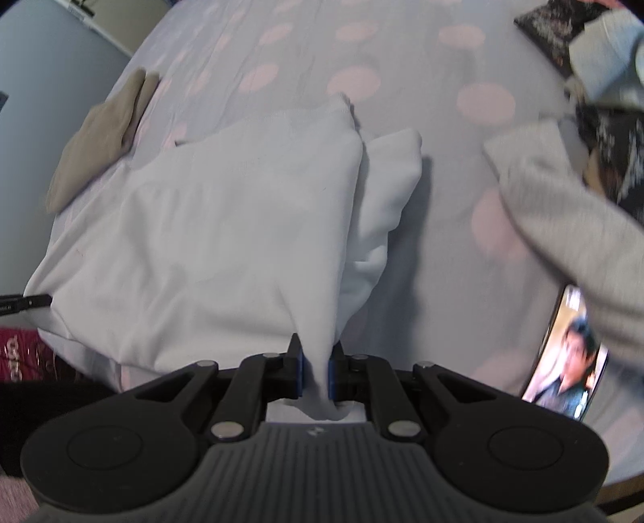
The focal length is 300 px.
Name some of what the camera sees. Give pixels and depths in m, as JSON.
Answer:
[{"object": "tan garment", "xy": [101, 133], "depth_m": 0.521}, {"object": "lit screen", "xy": [568, 358], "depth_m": 0.182}, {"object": "grey garment", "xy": [564, 209], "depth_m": 0.185}]

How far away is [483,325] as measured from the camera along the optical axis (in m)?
0.227

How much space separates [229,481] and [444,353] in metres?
0.233

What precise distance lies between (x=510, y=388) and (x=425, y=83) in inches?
13.69

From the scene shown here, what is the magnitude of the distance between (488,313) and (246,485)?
0.807 feet

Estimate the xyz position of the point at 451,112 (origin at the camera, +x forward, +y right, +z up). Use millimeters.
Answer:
(282, 151, 176)

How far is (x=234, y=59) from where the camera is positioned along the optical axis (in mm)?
479

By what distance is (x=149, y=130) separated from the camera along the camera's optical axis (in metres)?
0.532

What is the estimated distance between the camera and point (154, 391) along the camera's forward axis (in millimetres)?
70

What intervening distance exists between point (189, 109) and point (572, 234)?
613 mm

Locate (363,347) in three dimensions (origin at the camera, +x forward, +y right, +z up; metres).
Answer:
(0.264, 0.041, -0.071)

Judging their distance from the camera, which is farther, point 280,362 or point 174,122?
point 174,122

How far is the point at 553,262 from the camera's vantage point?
0.671 ft

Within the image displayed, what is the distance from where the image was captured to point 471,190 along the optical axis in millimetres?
257

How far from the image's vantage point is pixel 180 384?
0.078 metres

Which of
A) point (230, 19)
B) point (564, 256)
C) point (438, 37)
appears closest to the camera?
point (564, 256)

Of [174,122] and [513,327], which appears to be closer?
[513,327]

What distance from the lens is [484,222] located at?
0.245 metres
